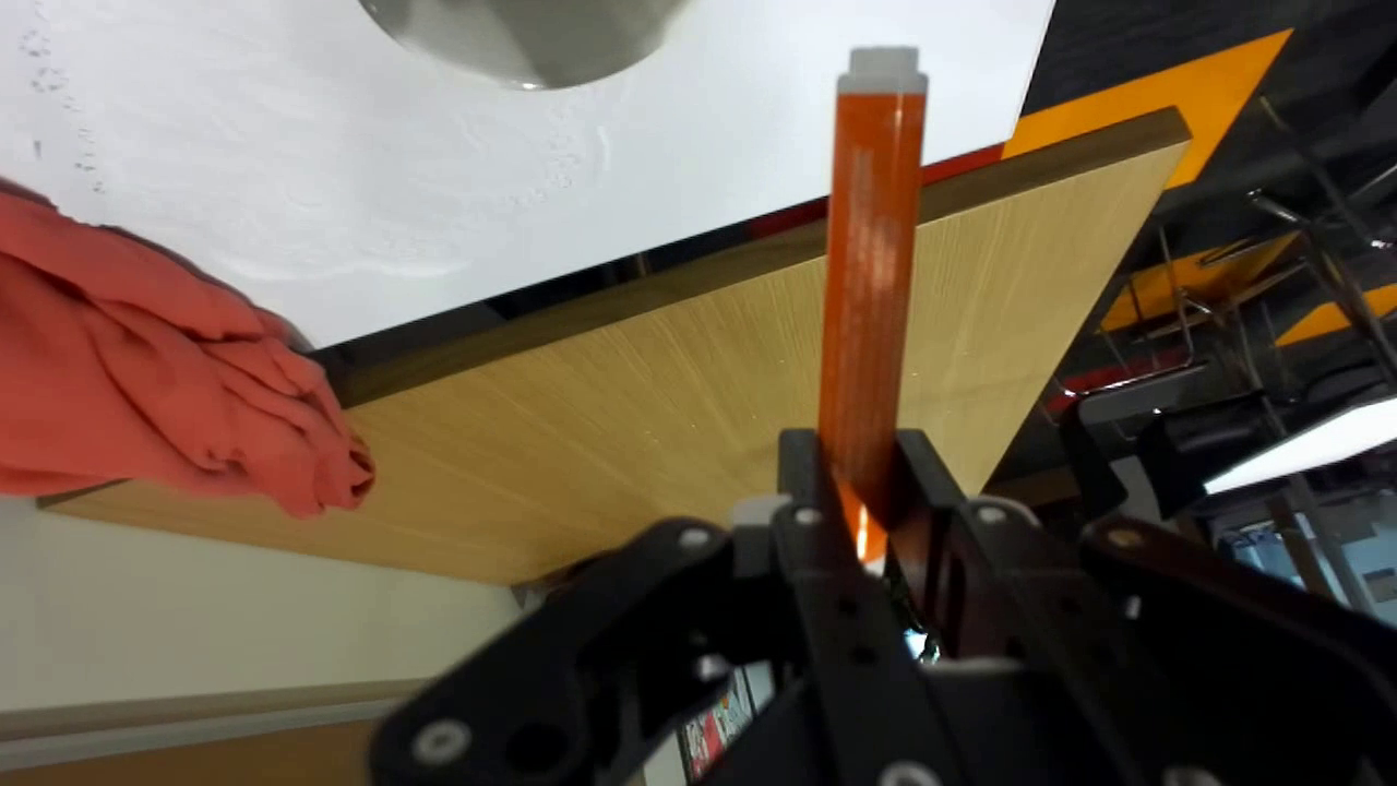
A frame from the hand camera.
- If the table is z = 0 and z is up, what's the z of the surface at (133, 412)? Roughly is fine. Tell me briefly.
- It's 0.07 metres up.
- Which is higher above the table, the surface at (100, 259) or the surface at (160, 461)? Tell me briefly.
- It's the surface at (160, 461).
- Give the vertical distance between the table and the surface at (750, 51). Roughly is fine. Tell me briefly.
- Its height is 0.00 metres.
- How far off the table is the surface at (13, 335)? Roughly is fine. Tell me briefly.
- Its height is 0.05 metres.
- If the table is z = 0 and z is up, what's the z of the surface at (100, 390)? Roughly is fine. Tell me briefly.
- It's 0.06 metres up.
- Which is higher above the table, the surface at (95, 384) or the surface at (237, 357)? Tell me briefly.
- The surface at (95, 384) is higher.
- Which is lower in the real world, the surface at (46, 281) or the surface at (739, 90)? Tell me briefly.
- It's the surface at (739, 90).
